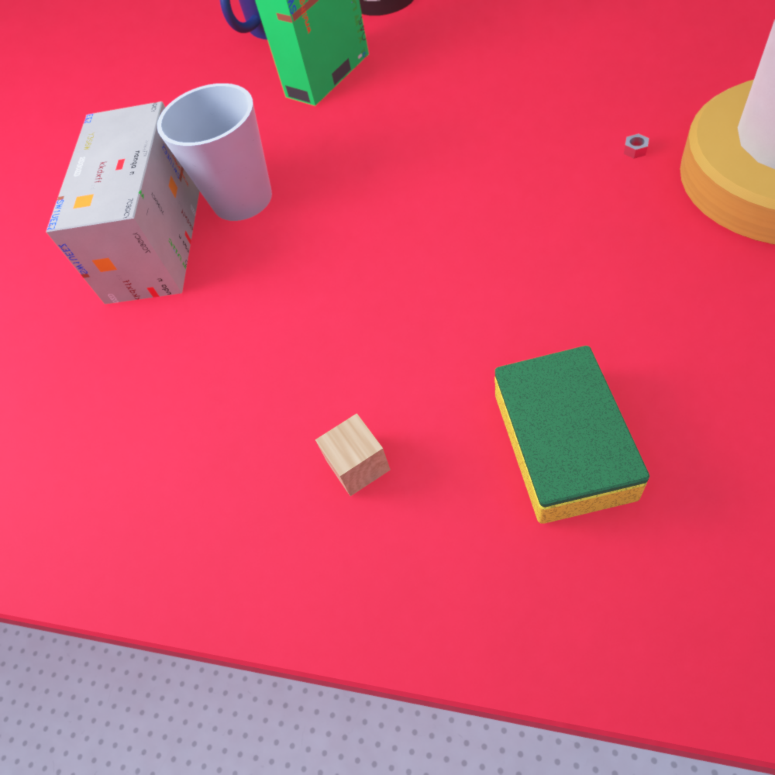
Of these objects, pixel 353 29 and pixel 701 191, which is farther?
pixel 353 29

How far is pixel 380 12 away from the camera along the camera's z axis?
65.1cm

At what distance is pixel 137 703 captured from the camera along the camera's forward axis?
1.02m

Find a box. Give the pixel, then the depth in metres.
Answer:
(125,208), 0.426 metres

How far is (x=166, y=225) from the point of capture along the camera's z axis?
0.47 meters

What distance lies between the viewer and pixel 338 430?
0.36 m

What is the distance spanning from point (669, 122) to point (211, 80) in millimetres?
429

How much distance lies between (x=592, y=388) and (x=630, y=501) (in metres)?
0.06

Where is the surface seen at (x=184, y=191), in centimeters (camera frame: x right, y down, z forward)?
(-16.2, -15.6, 51.2)

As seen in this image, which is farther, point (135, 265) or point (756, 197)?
point (135, 265)

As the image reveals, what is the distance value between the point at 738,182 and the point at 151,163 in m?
0.40

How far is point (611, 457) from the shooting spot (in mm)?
329

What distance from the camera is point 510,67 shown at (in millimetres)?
572

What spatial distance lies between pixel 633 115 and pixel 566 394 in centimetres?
28.9

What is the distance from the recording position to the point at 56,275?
0.52 m

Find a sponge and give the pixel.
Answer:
[569, 435]

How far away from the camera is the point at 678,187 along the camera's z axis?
1.520ft

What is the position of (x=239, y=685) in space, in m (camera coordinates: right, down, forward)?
(-0.232, 0.468, 1.010)

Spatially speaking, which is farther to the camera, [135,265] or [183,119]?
[183,119]
